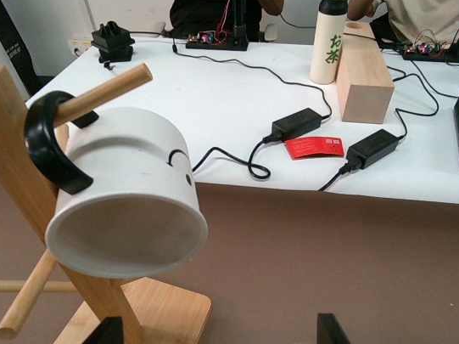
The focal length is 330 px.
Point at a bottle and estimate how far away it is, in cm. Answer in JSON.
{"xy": [333, 7], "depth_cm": 76.0}
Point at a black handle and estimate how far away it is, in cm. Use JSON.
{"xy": [48, 158], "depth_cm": 16.4}
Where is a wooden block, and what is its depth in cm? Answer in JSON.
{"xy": [365, 86], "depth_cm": 69.6}
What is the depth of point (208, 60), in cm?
98.7
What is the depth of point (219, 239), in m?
0.51
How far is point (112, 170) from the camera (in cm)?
18.4
